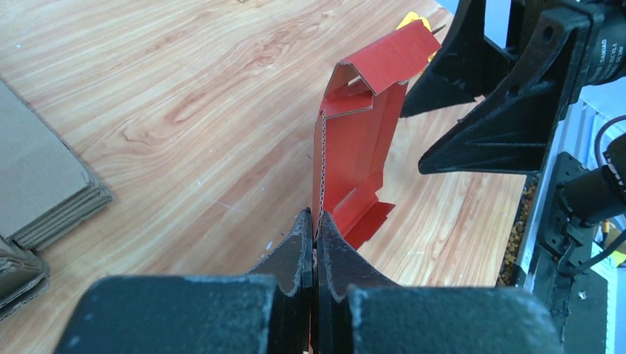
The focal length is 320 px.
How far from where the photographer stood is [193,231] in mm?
261

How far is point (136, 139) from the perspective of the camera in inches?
11.08

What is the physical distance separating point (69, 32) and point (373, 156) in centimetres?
31.8

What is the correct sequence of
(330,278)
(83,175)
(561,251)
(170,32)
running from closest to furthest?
(330,278), (83,175), (170,32), (561,251)

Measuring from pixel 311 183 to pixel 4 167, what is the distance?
231 millimetres

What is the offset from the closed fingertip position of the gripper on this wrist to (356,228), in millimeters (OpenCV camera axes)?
(35, 27, 136)

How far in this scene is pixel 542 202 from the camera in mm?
425

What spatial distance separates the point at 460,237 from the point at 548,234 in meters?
0.14

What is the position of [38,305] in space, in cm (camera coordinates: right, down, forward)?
(-18.3, 8.2, 20.7)

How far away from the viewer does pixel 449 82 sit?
28.0 cm

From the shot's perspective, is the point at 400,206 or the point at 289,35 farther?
the point at 289,35

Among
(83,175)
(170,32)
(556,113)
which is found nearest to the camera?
(556,113)

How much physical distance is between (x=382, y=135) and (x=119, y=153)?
22.0cm

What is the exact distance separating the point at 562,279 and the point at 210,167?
417 mm

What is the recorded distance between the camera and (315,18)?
1.489 feet

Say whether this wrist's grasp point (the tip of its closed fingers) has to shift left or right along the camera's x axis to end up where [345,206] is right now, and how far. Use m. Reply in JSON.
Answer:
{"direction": "right", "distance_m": 0.024}

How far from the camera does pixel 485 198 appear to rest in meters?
0.40

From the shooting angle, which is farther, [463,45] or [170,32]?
[170,32]

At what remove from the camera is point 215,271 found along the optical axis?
0.828 feet

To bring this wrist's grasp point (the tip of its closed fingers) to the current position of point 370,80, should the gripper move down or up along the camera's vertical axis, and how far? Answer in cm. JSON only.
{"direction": "up", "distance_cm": 6.6}

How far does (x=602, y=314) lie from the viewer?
36.5 cm

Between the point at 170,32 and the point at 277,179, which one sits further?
the point at 170,32

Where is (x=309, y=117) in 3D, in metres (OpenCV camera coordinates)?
(-0.010, -0.070, 0.362)

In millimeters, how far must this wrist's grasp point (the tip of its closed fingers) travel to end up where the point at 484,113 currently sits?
130

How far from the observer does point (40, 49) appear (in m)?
0.29

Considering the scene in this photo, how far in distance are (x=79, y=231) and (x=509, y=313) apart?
28.3 centimetres

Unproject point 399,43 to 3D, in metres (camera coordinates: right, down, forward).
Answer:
(0.044, -0.075, 0.173)
